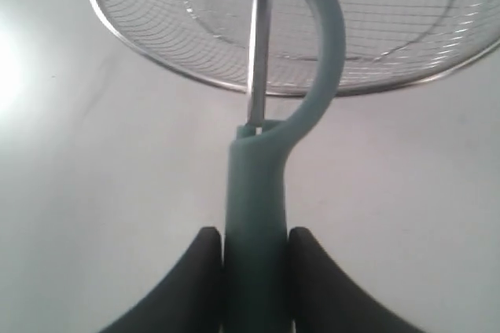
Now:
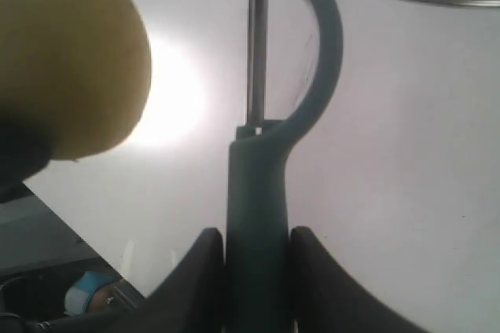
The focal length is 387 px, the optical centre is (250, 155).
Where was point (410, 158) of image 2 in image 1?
[163, 170]
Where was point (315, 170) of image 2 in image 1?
[97, 174]
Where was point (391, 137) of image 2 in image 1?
[153, 153]
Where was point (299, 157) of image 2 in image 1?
[86, 162]
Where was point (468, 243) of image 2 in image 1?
[188, 231]
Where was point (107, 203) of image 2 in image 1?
out of view
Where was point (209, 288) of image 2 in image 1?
on the gripper
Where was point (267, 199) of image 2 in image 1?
moved
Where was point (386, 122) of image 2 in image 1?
[151, 142]
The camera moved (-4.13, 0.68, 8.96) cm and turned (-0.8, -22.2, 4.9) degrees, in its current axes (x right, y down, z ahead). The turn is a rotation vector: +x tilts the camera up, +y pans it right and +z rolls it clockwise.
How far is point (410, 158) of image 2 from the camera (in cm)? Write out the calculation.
Same point in image 1: (163, 170)
Lens distortion: small
Corrected for the turn = (163, 170) rotated by (0.8, 22.2, -4.9) degrees = (316, 165)
Parallax in x = 316 - 410 = -94 px
Pixels from centre = 316 - 250 = 66 px
Depth = (focal length * move right - pixels from centre * move ahead) / parallax = (387 * (-4.13) - 66 * 8.96) / (-94) = (-1598.31 - 591.36) / (-94) = -2189.67 / (-94) = 23.3 cm
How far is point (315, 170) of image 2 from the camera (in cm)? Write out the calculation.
Same point in image 1: (97, 174)
Lens distortion: small
Corrected for the turn = (97, 174) rotated by (0.8, 22.2, -4.9) degrees = (256, 173)
Parallax in x = 256 - 315 = -59 px
Pixels from centre = 256 - 250 = 6 px
Depth = (focal length * move right - pixels from centre * move ahead) / parallax = (387 * (-4.13) - 6 * 8.96) / (-59) = (-1598.31 - 53.76) / (-59) = -1652.07 / (-59) = 28.0 cm
